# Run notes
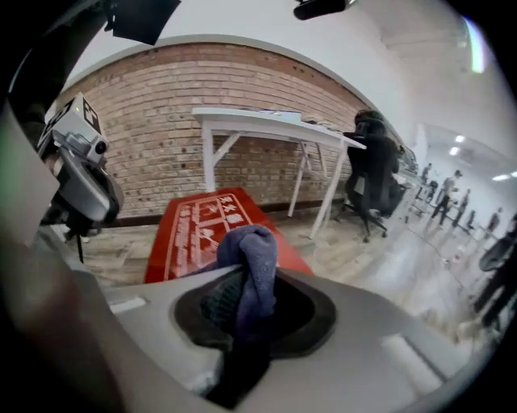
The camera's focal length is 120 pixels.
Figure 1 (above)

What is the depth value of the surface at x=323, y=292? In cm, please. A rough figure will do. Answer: 6
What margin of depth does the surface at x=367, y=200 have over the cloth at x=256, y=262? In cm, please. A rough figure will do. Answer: 80
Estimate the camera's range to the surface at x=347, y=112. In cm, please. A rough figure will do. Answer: 101
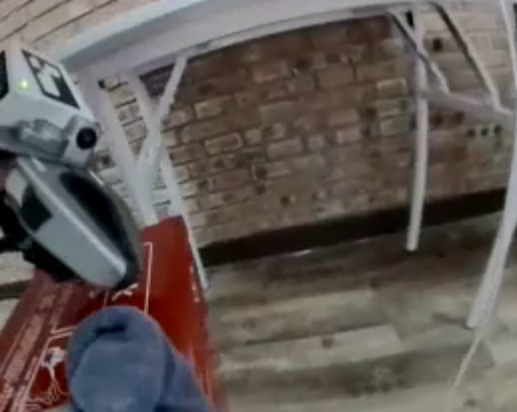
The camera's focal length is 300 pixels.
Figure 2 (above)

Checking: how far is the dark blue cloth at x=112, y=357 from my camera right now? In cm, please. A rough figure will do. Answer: 8
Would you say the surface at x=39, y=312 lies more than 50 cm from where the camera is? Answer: No
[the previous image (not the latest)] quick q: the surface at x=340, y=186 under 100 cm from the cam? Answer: No
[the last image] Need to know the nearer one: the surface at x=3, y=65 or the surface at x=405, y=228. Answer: surface at x=3, y=65
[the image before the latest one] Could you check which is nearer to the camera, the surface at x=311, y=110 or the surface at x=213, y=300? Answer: surface at x=213, y=300
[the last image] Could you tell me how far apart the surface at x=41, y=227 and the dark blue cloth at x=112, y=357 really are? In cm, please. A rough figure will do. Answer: 11
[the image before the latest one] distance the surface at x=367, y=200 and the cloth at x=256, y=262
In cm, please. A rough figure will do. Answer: 126
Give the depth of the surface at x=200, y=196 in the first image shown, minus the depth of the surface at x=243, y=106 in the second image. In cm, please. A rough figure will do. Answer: -65
